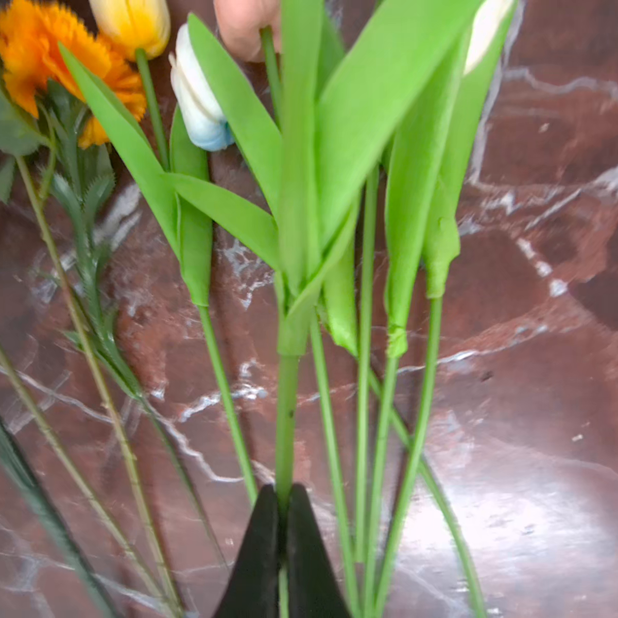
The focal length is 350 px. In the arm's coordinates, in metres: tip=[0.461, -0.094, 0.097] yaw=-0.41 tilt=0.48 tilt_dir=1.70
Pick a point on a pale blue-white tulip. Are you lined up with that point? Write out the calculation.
Pale blue-white tulip: pixel (208, 130)
Spot straight below the gripper: (323, 405)
Offset right in the image ≈ -0.047 m
Offset up in the image ≈ 0.120 m
Image right, in the arm's axes = (cos(yaw), sin(yaw)) = (cos(-0.41), sin(-0.41)) = (0.917, -0.399)
Image up, in the arm's axes = (-sin(yaw), cos(yaw)) = (0.399, 0.917)
Move = offset right × image right + offset up × image up = -0.047 × (0.917, -0.399) + 0.120 × (0.399, 0.917) = (0.005, 0.129) m
Target = tip + move = (0.461, -0.094) + (0.005, 0.129) = (0.466, 0.035) m
Length of the move = √(0.005² + 0.129²) = 0.129 m
Lined up (within 0.02 m)? 0.129 ≥ 0.02, so no
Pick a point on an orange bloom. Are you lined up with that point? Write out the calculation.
Orange bloom: pixel (29, 29)
Spot straight below the gripper: (323, 405)
Offset right in the image ≈ -0.112 m
Offset up in the image ≈ 0.153 m
Image right, in the arm's axes = (cos(yaw), sin(yaw)) = (cos(-0.41), sin(-0.41)) = (0.917, -0.399)
Image up, in the arm's axes = (-sin(yaw), cos(yaw)) = (0.399, 0.917)
Move = offset right × image right + offset up × image up = -0.112 × (0.917, -0.399) + 0.153 × (0.399, 0.917) = (-0.042, 0.185) m
Target = tip + move = (0.461, -0.094) + (-0.042, 0.185) = (0.419, 0.091) m
Length of the move = √((-0.042)² + 0.185²) = 0.190 m
Lined up (within 0.02 m)? 0.190 ≥ 0.02, so no
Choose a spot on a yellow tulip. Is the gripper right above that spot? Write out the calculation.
Yellow tulip: pixel (136, 22)
Spot straight below the gripper: (323, 405)
Offset right in the image ≈ -0.081 m
Offset up in the image ≈ 0.167 m
Image right, in the arm's axes = (cos(yaw), sin(yaw)) = (cos(-0.41), sin(-0.41)) = (0.917, -0.399)
Image up, in the arm's axes = (-sin(yaw), cos(yaw)) = (0.399, 0.917)
Move = offset right × image right + offset up × image up = -0.081 × (0.917, -0.399) + 0.167 × (0.399, 0.917) = (-0.008, 0.185) m
Target = tip + move = (0.461, -0.094) + (-0.008, 0.185) = (0.453, 0.091) m
Length of the move = √((-0.008)² + 0.185²) = 0.185 m
Lined up (within 0.02 m)? 0.185 ≥ 0.02, so no
